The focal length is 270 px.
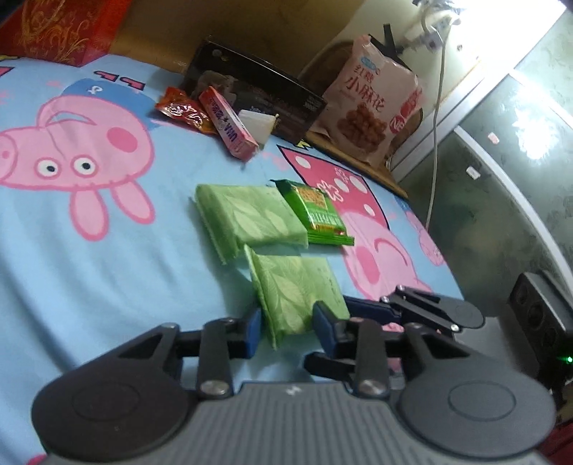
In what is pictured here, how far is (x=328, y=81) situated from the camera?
463 mm

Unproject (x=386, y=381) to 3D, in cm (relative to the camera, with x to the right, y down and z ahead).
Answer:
(2.5, 3.6, 6.1)

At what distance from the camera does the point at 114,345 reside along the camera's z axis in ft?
0.319

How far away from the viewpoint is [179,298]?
13.5 centimetres

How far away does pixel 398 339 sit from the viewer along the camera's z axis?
0.298ft

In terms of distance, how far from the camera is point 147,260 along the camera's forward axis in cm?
13.5

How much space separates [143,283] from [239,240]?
64mm

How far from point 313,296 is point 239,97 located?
282 mm

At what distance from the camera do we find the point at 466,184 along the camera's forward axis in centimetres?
56.8

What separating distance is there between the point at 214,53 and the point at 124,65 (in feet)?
0.479

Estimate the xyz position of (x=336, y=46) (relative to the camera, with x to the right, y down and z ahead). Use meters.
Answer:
(0.086, -0.397, 0.417)

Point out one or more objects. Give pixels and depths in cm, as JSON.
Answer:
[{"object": "green biscuit pack", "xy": [315, 211], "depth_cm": 24.5}, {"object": "cartoon bedsheet", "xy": [89, 268], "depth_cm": 10.8}]

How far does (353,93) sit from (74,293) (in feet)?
1.685

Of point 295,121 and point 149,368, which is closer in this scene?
point 149,368

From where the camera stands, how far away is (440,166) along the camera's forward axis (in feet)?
2.055

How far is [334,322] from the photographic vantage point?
113 mm

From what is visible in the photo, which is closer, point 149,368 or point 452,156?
point 149,368

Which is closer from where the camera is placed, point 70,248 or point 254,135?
point 70,248
